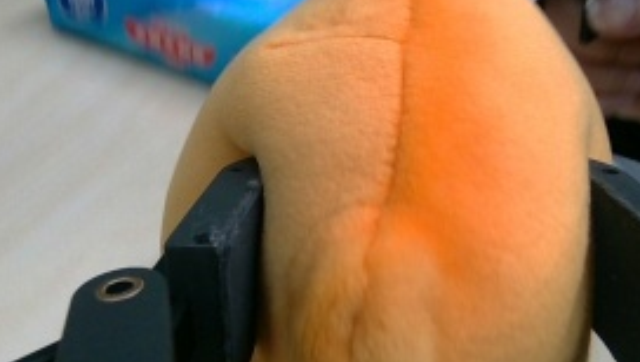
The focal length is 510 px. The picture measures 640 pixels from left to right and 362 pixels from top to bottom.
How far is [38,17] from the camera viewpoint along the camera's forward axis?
36.3 cm

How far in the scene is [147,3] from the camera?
0.311 m

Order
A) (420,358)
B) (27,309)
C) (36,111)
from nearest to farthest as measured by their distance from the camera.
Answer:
(420,358) < (27,309) < (36,111)

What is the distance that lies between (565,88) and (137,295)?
0.071 meters

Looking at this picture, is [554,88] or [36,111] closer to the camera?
[554,88]

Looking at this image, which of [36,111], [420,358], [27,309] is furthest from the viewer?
[36,111]

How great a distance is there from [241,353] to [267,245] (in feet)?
0.055

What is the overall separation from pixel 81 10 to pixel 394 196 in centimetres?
31.9

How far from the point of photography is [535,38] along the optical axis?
0.081 metres

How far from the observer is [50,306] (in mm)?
201

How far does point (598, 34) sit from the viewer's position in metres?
0.170

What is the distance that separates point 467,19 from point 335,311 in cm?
5.0

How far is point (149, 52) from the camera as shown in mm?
330

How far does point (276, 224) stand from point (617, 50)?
0.579 feet

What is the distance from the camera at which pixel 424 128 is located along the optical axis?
7.6cm

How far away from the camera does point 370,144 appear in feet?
0.256

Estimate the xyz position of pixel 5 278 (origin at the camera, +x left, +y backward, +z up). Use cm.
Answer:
(11.7, -20.7, -3.7)

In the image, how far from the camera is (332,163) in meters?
0.080

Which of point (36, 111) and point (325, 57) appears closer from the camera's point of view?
point (325, 57)

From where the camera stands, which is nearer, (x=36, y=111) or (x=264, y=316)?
(x=264, y=316)

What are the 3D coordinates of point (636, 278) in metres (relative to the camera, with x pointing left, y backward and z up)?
(-0.046, -0.070, -0.014)

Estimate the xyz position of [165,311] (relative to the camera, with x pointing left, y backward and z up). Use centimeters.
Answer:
(1.8, -6.4, -1.5)

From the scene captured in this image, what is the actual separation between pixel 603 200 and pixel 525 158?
18mm
